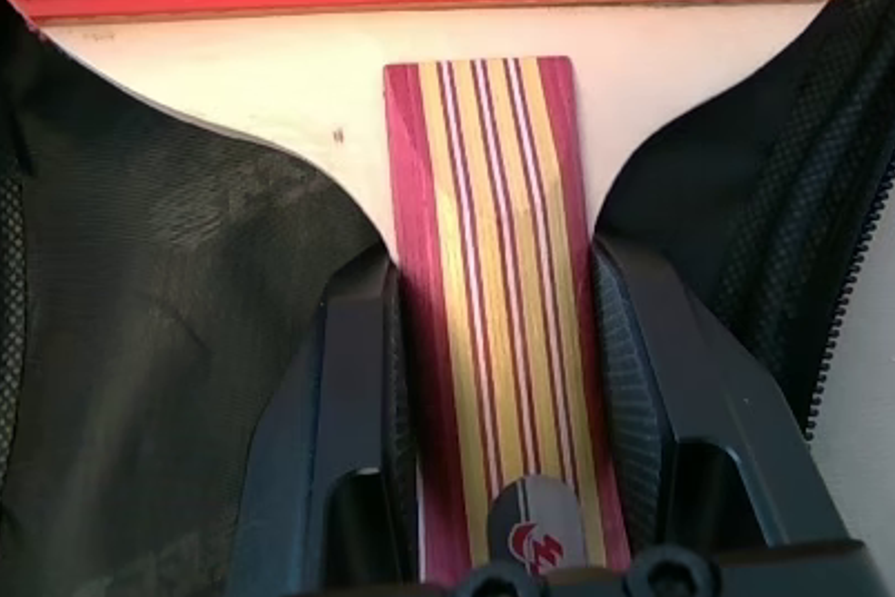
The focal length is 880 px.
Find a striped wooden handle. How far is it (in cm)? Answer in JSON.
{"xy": [486, 214], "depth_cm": 11.1}
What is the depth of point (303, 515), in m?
0.075
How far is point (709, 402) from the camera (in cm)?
8.8
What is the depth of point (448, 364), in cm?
11.1
